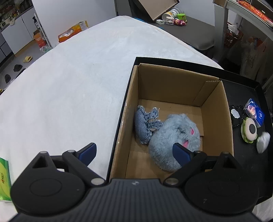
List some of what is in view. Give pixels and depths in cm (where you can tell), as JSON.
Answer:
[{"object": "fluffy blue plush", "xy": [173, 136], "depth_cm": 16.7}, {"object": "blue denim toy", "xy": [146, 123], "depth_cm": 19.9}, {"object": "black tray", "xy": [252, 164]}, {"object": "white fuzzy blanket", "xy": [68, 85], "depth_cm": 32.4}, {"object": "green tissue box", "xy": [4, 179]}, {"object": "cardboard box", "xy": [213, 109], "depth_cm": 19.9}]

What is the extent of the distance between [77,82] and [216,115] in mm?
344

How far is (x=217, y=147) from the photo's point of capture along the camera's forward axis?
0.165 m

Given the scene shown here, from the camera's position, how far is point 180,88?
0.222 metres

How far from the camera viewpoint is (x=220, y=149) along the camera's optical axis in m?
0.156

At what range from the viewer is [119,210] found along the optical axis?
0.040 meters

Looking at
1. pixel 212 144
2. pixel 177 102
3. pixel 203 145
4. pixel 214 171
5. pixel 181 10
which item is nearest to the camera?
pixel 214 171

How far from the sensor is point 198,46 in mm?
414

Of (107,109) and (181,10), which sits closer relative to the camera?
(107,109)

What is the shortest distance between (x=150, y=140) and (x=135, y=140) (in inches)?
1.91

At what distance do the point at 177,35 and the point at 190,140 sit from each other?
1.667 feet

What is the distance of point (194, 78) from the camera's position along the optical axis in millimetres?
193

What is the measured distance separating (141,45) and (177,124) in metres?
0.319

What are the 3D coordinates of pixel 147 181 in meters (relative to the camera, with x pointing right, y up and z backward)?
(0.006, -0.035, -0.059)

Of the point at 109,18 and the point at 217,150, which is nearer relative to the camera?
the point at 217,150

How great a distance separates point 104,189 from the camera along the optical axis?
0.169 feet

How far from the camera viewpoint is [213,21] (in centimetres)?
54.1

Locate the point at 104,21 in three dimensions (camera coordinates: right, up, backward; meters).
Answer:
(-0.158, 0.475, -0.516)
